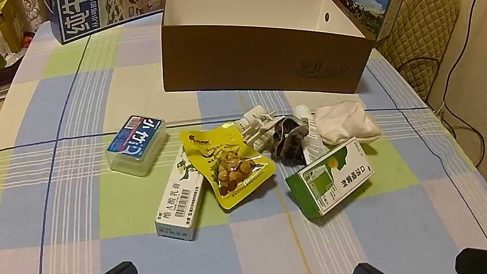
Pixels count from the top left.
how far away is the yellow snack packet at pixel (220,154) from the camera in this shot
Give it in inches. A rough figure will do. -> Approx. 15 in.
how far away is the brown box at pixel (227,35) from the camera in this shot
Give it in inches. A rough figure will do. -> Approx. 17 in.
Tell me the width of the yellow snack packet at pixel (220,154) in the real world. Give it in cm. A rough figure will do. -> Approx. 6 cm.
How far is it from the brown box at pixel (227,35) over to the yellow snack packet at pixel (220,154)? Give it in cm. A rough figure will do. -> Approx. 19 cm.
